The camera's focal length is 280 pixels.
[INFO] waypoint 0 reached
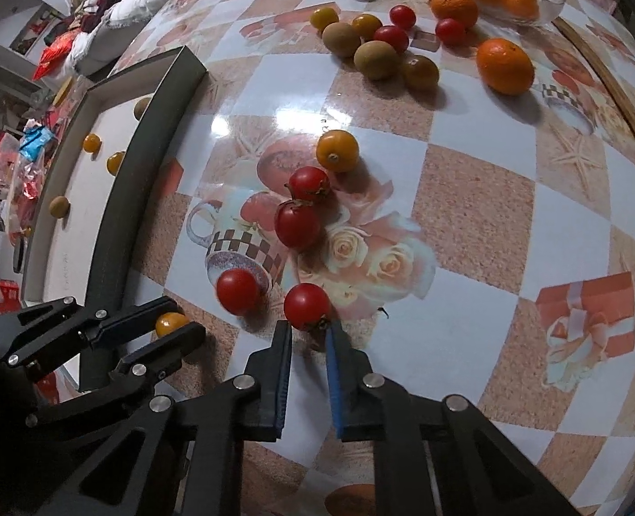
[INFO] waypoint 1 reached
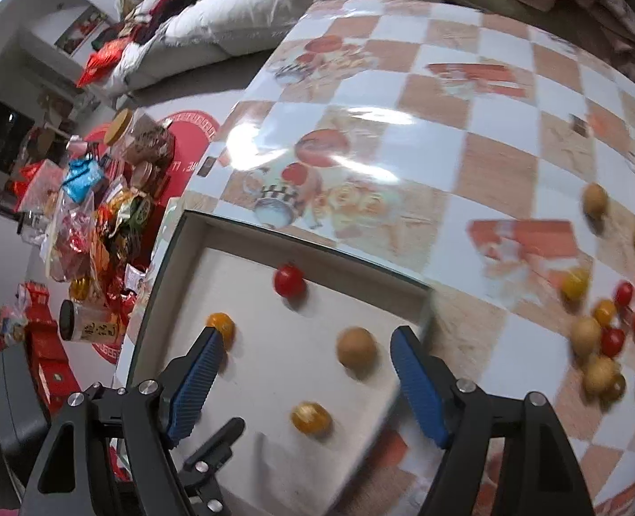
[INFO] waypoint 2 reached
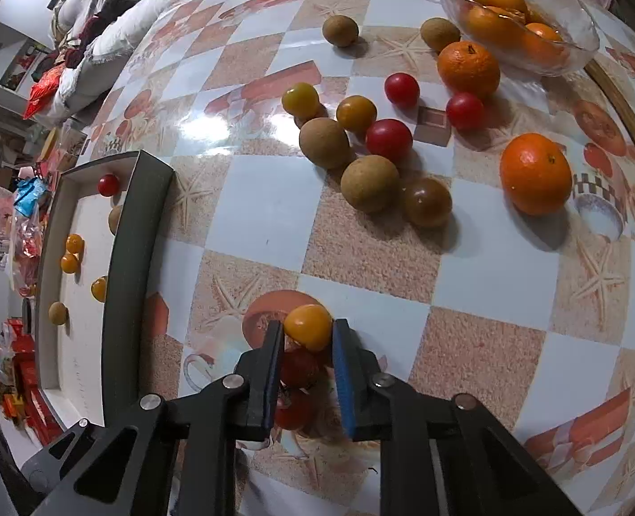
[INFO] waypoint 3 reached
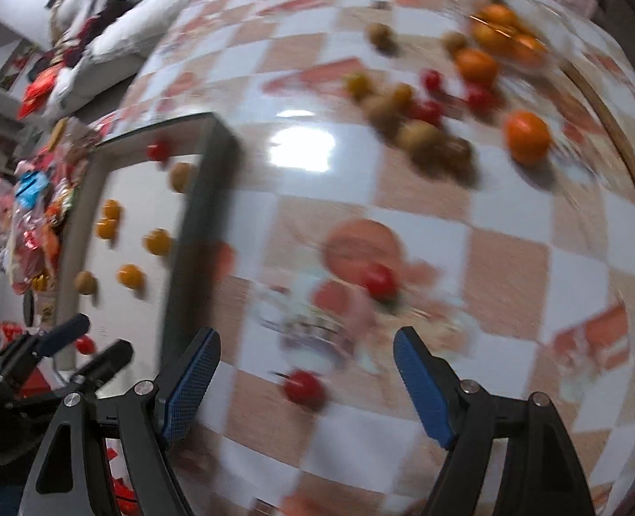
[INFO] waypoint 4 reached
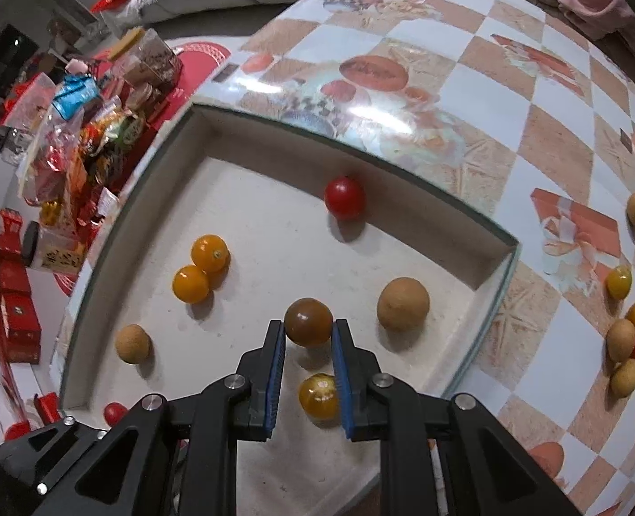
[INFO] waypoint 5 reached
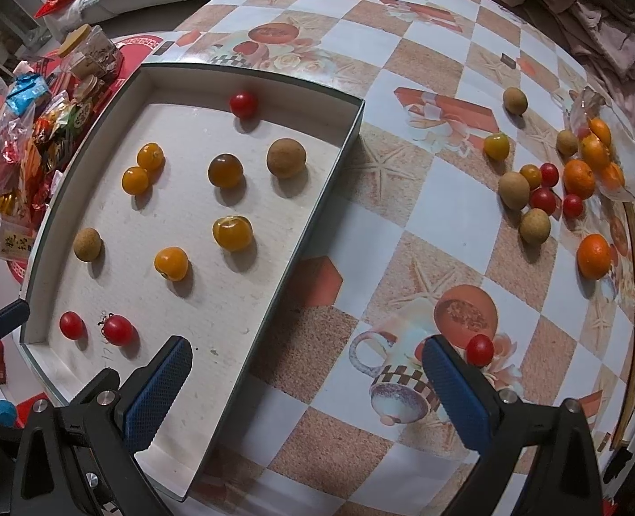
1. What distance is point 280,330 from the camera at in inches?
6.5
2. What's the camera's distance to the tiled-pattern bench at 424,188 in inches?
6.8
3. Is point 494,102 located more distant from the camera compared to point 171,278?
yes
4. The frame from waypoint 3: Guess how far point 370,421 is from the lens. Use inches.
5.9
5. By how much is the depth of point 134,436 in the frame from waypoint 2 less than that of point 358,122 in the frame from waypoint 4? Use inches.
4.3
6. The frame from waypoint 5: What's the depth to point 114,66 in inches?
17.0
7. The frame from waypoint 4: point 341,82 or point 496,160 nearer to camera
point 496,160
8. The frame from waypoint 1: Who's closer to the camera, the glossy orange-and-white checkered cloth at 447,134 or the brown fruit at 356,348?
brown fruit
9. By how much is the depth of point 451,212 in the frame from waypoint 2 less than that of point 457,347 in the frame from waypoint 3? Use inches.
0.9
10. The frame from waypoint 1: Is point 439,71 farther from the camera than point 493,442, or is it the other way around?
point 439,71
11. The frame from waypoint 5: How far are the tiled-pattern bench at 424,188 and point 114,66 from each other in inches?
31.1
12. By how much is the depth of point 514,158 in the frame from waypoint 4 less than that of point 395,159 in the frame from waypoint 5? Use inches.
1.7
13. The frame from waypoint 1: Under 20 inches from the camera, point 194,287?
yes
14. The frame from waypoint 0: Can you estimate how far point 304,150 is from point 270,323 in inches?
3.8
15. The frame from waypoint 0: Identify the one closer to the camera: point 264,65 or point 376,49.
point 376,49
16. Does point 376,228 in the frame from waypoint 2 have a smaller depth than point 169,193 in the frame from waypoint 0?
yes
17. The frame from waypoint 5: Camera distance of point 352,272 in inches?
6.6
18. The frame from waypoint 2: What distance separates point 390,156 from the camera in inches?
4.7
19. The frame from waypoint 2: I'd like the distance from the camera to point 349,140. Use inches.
5.5
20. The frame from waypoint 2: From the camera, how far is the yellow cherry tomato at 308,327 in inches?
4.5
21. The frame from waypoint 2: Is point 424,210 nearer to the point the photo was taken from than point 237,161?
yes
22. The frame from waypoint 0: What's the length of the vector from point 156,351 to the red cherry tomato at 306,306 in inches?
3.0
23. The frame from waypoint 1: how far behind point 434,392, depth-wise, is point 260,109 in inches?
7.8
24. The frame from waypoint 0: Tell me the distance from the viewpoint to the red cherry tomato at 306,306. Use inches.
4.5
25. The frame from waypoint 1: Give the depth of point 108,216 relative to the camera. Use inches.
20.6
